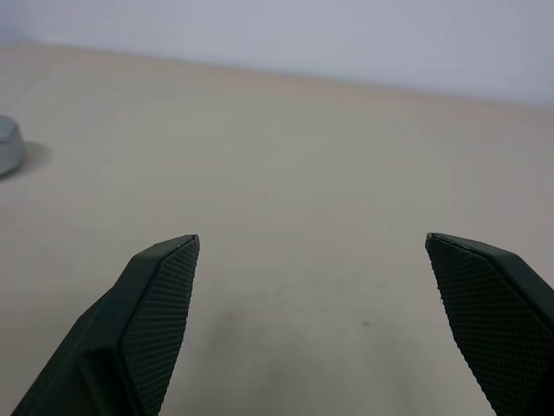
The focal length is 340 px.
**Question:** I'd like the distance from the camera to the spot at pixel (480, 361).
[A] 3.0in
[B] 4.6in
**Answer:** [A] 3.0in

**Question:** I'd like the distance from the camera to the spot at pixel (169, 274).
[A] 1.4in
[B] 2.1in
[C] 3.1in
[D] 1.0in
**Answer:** [C] 3.1in

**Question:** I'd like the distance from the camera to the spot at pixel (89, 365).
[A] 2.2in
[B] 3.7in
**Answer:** [A] 2.2in

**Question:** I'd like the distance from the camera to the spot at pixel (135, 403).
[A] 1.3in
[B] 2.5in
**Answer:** [B] 2.5in

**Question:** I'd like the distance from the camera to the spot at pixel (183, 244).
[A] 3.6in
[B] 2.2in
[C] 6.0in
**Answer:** [A] 3.6in

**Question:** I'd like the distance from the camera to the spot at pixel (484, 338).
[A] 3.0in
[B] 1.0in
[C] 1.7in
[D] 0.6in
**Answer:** [A] 3.0in

